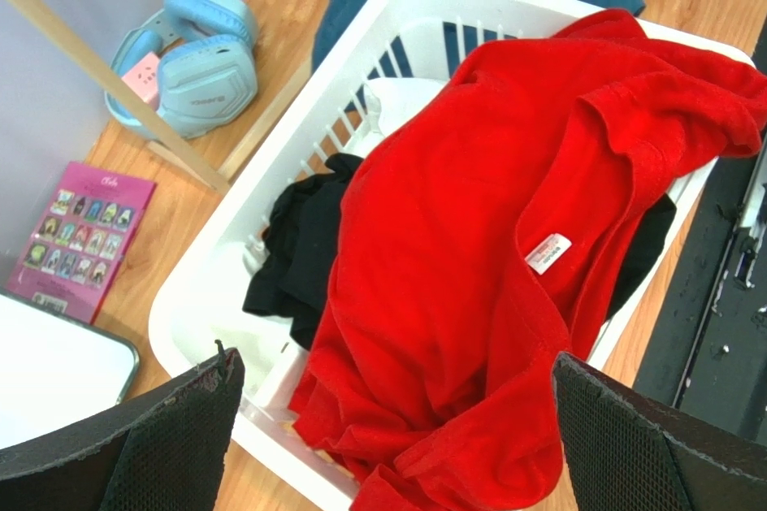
How far must the fingertips go to be at the black garment at pixel (x=300, y=244)? about 29.5 centimeters
Can you see if the t-shirt at pixel (x=482, y=244) is left of the fingertips? no
If the gripper moves 7 centimeters in the direction it points, is it still short of the t-shirt at pixel (x=482, y=244), or not? yes
